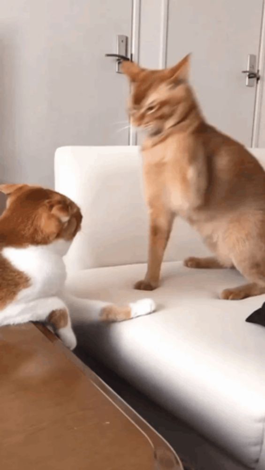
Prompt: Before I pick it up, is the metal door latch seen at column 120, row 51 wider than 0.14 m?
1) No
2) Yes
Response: 1)

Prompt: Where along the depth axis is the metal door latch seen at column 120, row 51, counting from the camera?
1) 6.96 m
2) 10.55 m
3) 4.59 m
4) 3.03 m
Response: 4)

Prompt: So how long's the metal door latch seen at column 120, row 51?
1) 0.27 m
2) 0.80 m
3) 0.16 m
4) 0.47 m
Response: 3)

